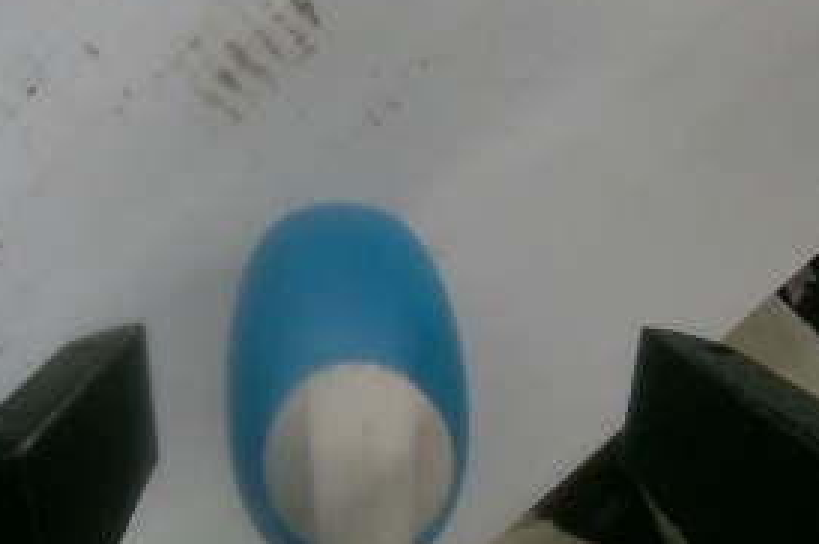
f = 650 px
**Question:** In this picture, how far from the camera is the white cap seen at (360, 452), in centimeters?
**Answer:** 10.5 centimeters

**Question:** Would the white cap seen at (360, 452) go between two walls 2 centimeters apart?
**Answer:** No

